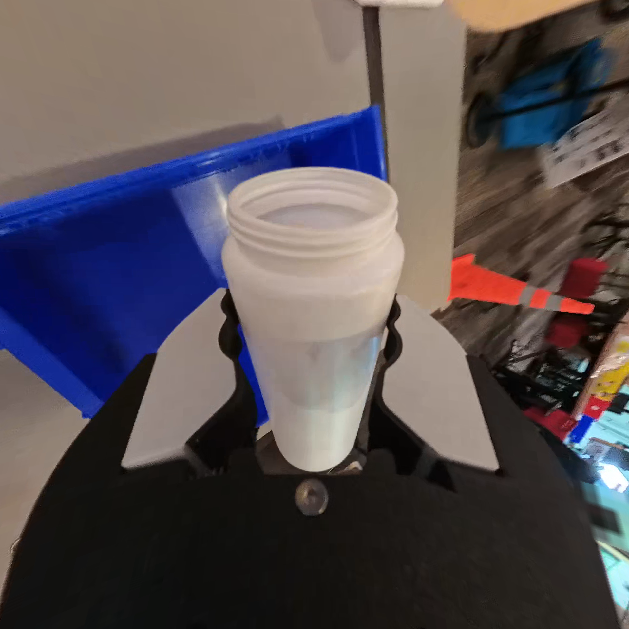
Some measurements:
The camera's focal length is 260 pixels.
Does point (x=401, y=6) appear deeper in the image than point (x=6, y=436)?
yes

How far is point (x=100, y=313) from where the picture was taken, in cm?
23.2 cm

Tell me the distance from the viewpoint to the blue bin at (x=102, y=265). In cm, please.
22.2 cm

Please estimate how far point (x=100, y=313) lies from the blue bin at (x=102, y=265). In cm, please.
4.2 cm

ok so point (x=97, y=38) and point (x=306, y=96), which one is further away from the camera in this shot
point (x=306, y=96)

